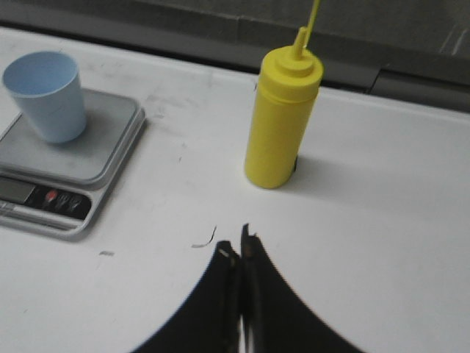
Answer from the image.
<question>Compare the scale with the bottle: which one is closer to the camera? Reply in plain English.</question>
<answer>Comparing how far the scale and the bottle are from the camera, the nearer is the bottle.</answer>
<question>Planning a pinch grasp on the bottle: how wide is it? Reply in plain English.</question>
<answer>The true width of the bottle is 0.057 m.</answer>
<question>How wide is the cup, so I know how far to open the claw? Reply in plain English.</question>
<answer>The width across the cup works out to 0.071 m.</answer>
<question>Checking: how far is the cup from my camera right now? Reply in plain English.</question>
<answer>From the viewpoint of this photo, the cup is 0.416 m away.</answer>
